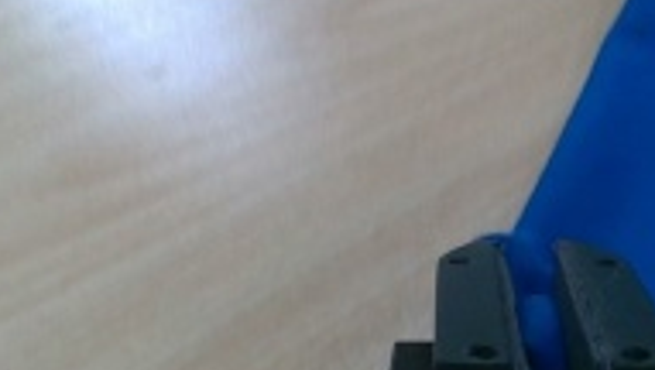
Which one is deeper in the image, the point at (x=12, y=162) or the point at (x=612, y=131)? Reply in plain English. The point at (x=12, y=162) is deeper.
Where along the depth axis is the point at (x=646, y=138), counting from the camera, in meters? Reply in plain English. 0.134 m from the camera.
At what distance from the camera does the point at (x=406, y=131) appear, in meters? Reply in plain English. It's 0.162 m away.
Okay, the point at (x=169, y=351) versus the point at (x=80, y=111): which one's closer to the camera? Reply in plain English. Going with the point at (x=169, y=351).
